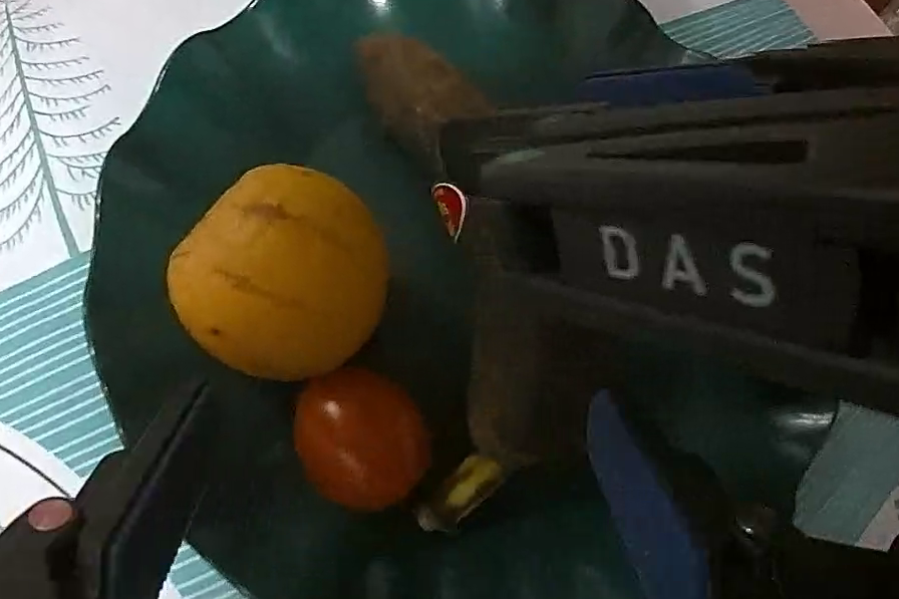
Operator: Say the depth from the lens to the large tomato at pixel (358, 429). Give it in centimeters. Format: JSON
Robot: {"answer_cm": 13.7}
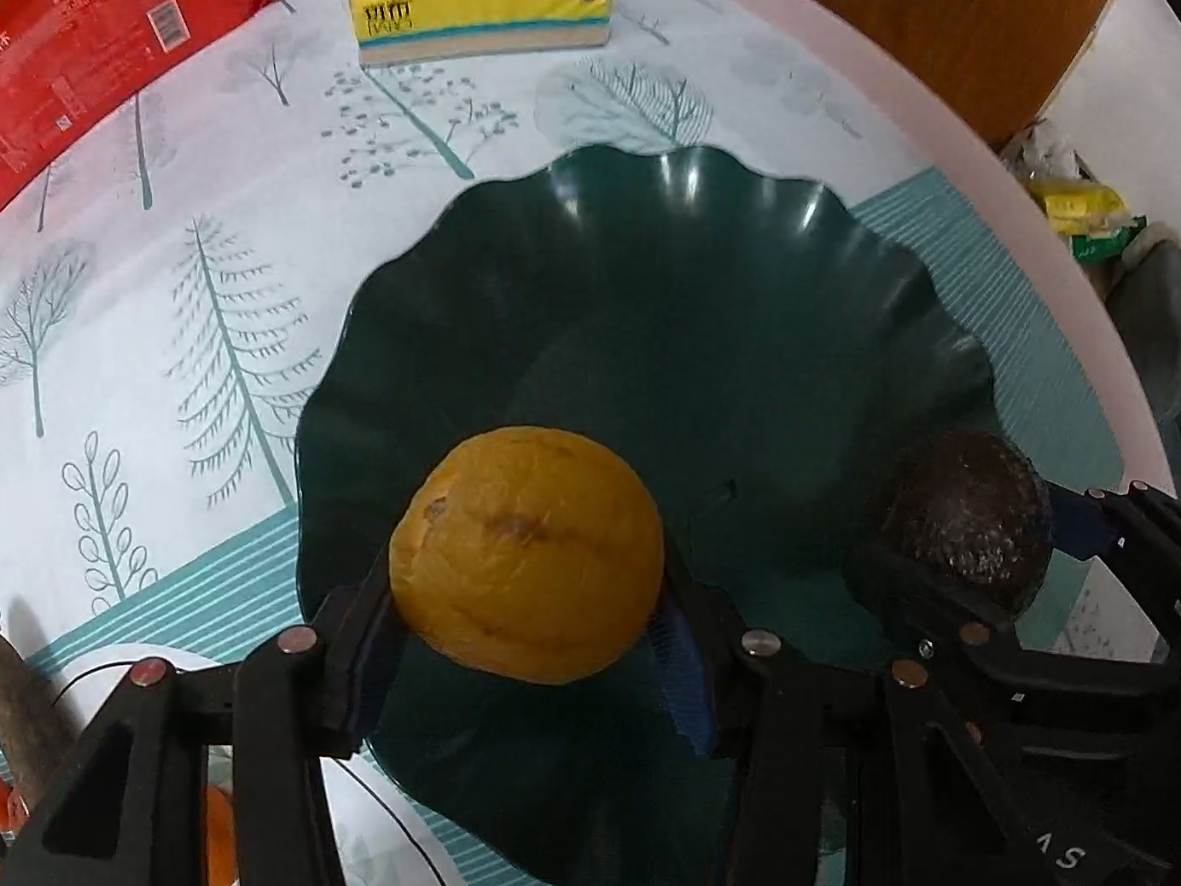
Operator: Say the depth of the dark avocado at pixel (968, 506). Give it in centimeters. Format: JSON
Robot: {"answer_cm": 9.0}
